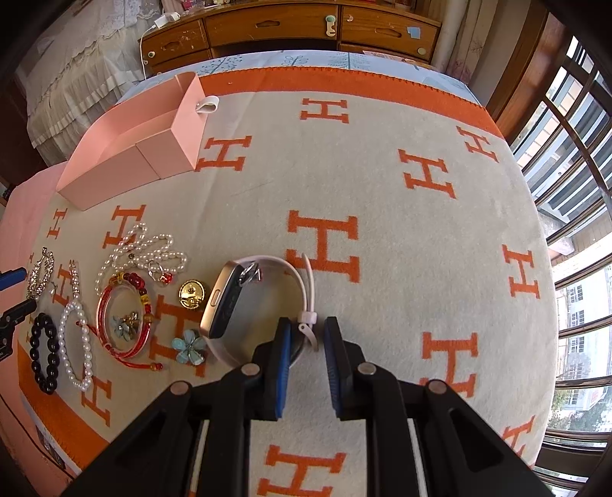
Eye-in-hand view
### Determine whether the spot at pixel 235,310 is located at a distance greater than 2 inches from the camera. Return a boolean.
true

### Work out how far the spot at pixel 235,432 is from the camera's viewpoint. Round it.
roughly 2 inches

### I want the one farther from the camera, the spot at pixel 281,186 or the spot at pixel 364,93.
the spot at pixel 364,93

### I'd like to know the distance between the spot at pixel 364,93 and the spot at pixel 235,310. Round it.
roughly 10 inches

